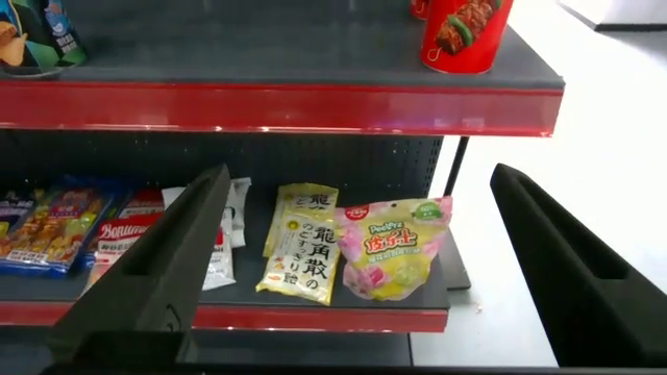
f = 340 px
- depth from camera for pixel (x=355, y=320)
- Maybe 604 mm.
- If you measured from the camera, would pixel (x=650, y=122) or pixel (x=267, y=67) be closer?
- Pixel (x=267, y=67) sits closer.
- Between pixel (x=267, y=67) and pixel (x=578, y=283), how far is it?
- Close to 284 mm.
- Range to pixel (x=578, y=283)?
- 80 mm from the camera.
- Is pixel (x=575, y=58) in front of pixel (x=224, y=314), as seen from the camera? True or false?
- False.
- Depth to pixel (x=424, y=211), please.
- Roughly 498 mm from the viewpoint.
